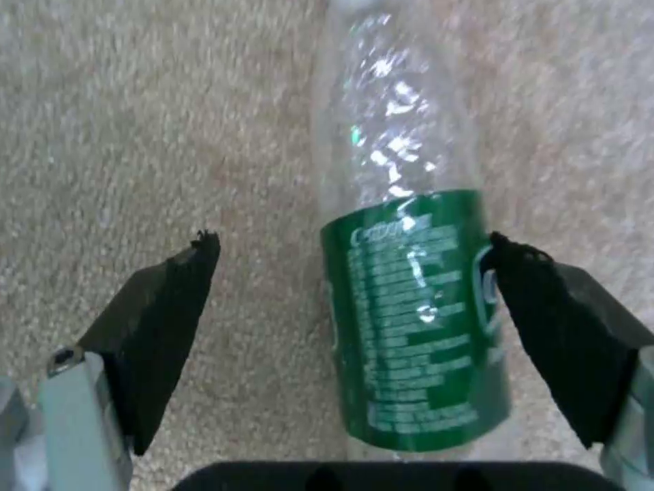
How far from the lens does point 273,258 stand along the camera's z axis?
5.67 inches

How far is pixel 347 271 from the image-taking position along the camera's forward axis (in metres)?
0.113

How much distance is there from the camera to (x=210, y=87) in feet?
0.458

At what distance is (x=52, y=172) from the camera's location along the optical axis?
130mm

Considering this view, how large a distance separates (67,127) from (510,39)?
202mm

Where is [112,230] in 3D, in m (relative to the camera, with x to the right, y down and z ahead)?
(-0.088, -0.005, 0.134)

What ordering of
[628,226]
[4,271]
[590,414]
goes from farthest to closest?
1. [628,226]
2. [4,271]
3. [590,414]

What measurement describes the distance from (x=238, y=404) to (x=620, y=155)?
21.4cm

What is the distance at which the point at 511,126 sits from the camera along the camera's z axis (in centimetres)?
16.2

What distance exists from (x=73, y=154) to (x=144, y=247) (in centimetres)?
3.9

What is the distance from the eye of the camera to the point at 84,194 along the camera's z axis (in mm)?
132

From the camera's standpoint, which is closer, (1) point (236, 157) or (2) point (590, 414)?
(2) point (590, 414)

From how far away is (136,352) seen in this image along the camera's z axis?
76mm

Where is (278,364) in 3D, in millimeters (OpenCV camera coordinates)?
(-21, 39, 144)

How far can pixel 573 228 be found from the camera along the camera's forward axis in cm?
16.8

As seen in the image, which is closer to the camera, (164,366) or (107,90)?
(164,366)

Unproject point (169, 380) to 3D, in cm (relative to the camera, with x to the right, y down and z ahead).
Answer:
(-4.3, 2.8, 9.0)

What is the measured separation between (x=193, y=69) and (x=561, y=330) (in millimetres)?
149

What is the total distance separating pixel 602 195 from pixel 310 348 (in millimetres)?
162

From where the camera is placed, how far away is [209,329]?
0.140 metres

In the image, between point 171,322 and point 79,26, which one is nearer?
point 171,322

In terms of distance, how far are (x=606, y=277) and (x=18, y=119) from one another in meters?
0.276

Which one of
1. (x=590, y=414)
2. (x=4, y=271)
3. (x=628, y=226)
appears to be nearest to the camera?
(x=590, y=414)
